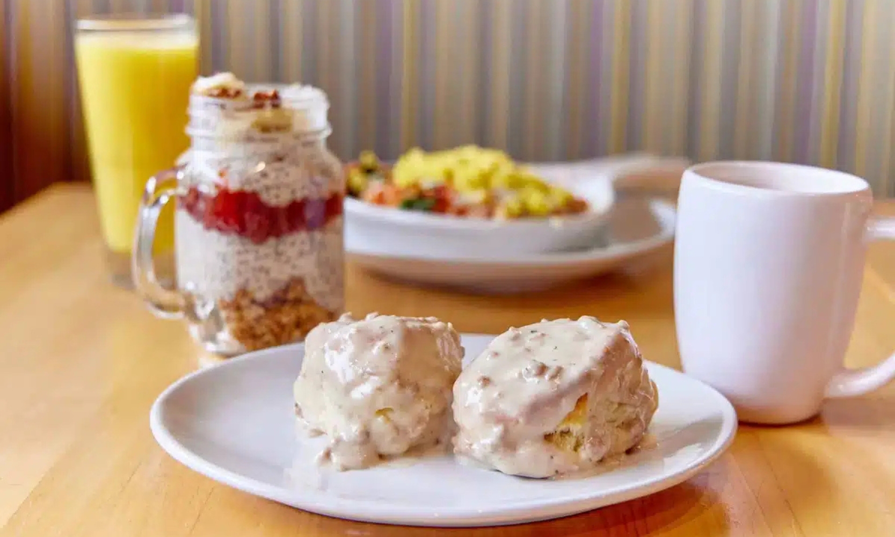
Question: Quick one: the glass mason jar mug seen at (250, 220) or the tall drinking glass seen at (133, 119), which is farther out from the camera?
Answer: tall drinking glass

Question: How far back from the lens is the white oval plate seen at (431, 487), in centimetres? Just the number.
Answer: 65.0

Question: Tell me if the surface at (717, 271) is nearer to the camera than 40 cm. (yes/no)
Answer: No.

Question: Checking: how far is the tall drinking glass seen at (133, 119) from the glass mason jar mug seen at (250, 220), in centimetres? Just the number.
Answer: 21.0

